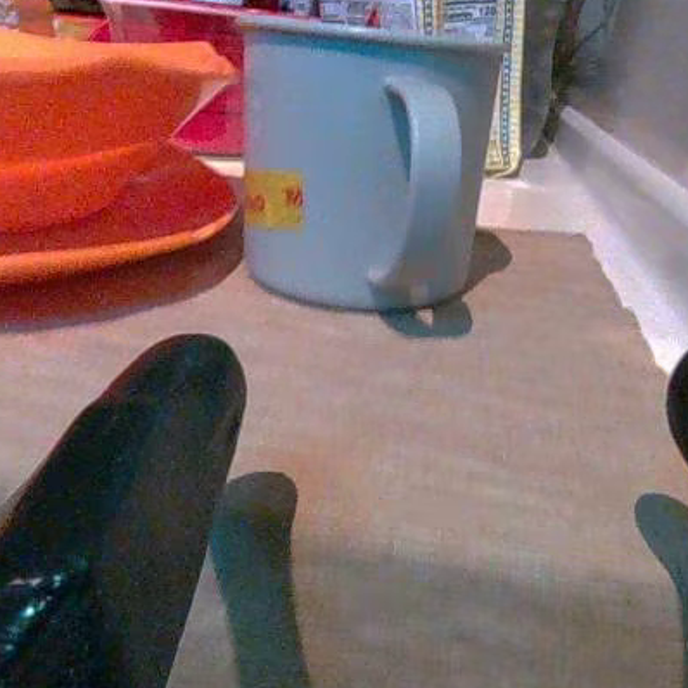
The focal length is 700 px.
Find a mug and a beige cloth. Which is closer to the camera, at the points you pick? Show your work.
Mug: pixel (365, 118), depth ≈ 17.8 cm
Beige cloth: pixel (488, 602), depth ≈ 10.7 cm
Comparison: 10.7 < 17.8
Answer: beige cloth
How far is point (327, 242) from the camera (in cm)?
18.9
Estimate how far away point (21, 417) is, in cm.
12.9
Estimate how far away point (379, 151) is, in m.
0.180
